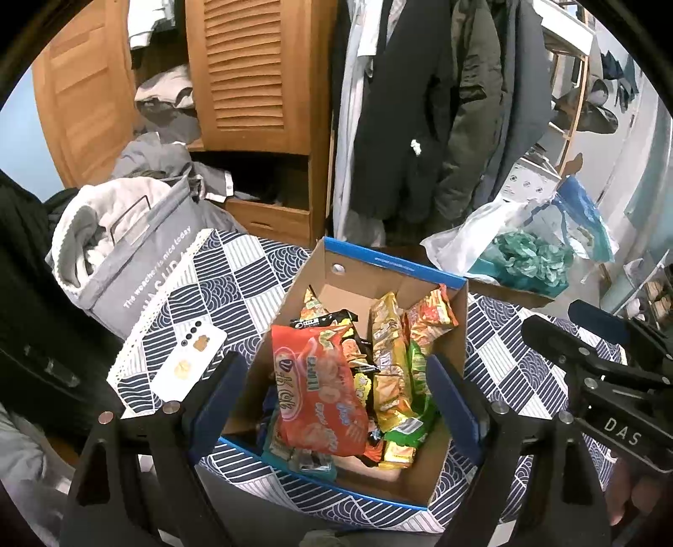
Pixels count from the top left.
camera range to the surface at <180, 398>: 31.4 centimetres.
dist the surface at <145, 143> to the surface at <394, 430>: 92.5 centimetres.
camera depth of the surface at <145, 143>: 54.4 centimetres.
